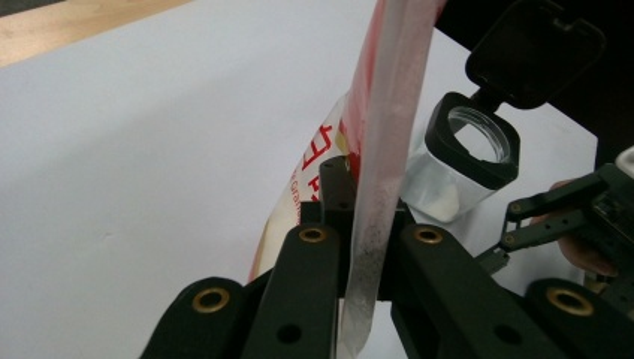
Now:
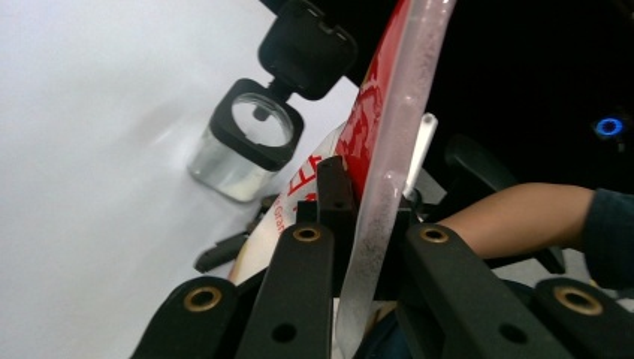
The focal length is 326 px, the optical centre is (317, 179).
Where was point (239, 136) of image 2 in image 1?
[460, 151]
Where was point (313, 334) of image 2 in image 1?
on the gripper
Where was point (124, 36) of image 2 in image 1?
[315, 66]
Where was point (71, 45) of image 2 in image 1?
[279, 79]
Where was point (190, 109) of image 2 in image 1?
hidden
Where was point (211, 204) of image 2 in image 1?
hidden
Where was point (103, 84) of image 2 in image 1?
[306, 111]
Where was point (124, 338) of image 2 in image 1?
out of view
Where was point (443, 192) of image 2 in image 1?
hidden
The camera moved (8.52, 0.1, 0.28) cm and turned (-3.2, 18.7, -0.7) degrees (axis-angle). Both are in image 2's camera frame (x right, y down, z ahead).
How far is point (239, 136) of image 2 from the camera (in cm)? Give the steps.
In image 1: (460, 151)
Lens distortion: small
Corrected for the turn = (460, 151) rotated by (3.2, -18.7, 0.7) degrees = (346, 136)
Shift in x = 346 - 239 = 107 px
Pixels from centre = 346 - 317 = 29 px
Depth = (focal length × move right - pixels from centre × move ahead) / shift = (326 × 8.52 - 29 × 0.28) / 107 = (2777.52 - 8.12) / 107 = 2769.4 / 107 = 25.9 cm
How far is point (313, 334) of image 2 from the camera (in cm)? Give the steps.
In image 1: it moves with the camera, so can't triangulate
Estimated depth ≈ 4.9 cm
